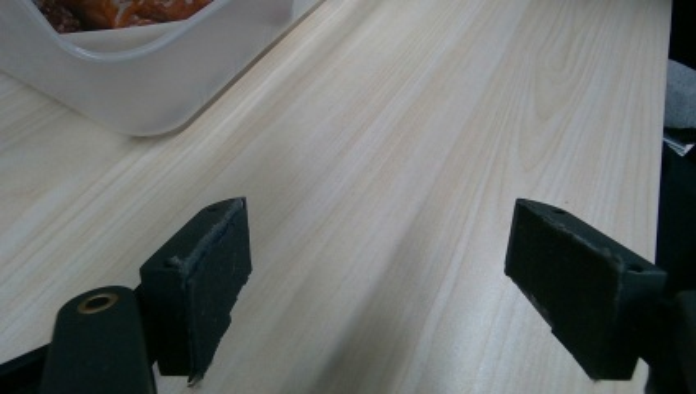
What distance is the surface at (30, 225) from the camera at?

Estimated at 13.3 cm.

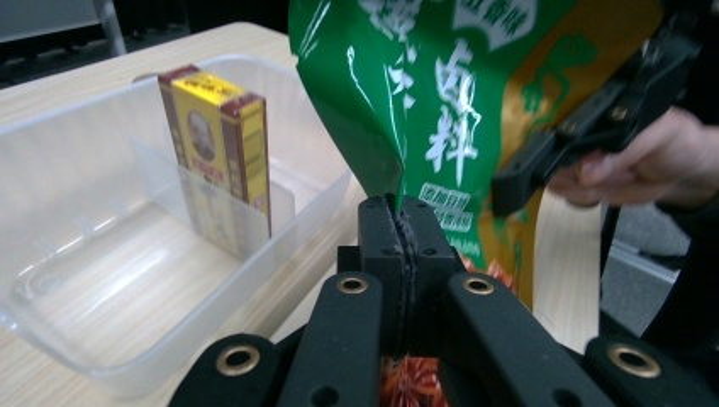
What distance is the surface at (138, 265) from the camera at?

Estimated at 25.4 cm.

